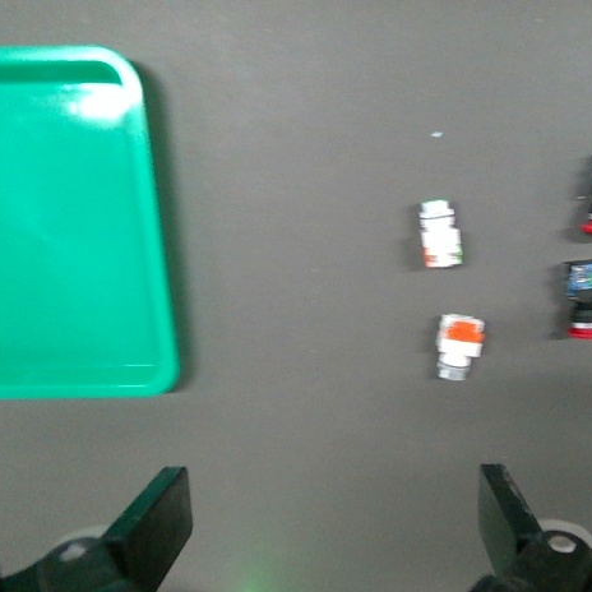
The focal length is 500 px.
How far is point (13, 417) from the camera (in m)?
0.55
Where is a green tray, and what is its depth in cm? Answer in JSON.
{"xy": [70, 379], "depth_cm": 51.6}
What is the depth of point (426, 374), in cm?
53.0
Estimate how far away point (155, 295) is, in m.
0.48
